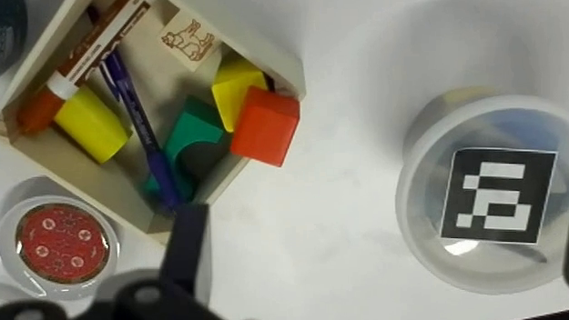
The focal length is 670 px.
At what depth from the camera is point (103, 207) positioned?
39.5 cm

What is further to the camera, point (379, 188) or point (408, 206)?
point (379, 188)

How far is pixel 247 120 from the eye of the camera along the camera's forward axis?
1.139 feet

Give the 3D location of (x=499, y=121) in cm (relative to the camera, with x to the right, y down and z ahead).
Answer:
(11.5, -2.1, 36.1)

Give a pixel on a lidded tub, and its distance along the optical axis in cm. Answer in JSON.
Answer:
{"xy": [502, 195], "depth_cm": 37.8}

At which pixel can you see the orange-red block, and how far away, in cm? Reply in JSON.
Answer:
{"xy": [265, 127], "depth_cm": 34.6}

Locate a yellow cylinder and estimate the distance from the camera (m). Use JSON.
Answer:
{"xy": [93, 125], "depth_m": 0.410}

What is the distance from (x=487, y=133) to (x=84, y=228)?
0.919 feet

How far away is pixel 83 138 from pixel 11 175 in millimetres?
85

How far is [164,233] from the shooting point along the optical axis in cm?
40.6

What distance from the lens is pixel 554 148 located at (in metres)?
0.367

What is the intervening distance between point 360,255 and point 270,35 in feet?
0.581

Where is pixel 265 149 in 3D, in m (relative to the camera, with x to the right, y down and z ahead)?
(-0.010, -0.006, 0.349)

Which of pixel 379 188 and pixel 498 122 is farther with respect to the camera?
pixel 379 188

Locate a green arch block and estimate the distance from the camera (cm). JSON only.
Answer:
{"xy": [195, 127], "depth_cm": 40.6}

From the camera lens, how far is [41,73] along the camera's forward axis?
1.330 ft

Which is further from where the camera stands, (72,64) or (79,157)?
(79,157)

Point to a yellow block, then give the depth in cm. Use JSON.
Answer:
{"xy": [236, 84], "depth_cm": 36.9}

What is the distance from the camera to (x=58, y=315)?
0.108 m

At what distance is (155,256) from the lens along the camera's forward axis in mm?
491

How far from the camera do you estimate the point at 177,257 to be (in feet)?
0.426

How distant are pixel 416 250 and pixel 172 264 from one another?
11.10 inches
